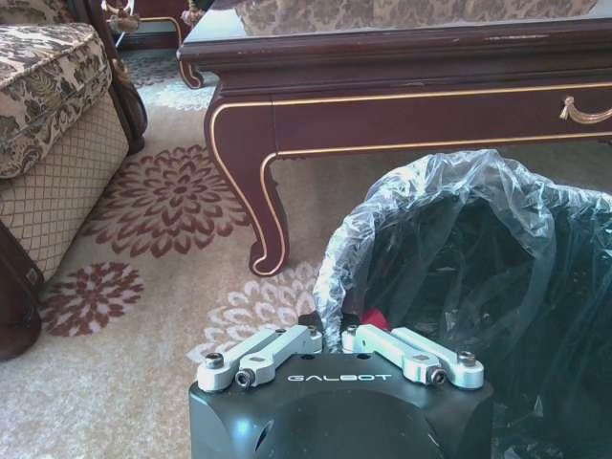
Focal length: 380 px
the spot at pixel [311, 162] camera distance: 1.276 m
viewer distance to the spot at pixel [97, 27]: 1.065 m
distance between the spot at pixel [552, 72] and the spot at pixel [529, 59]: 0.053 m
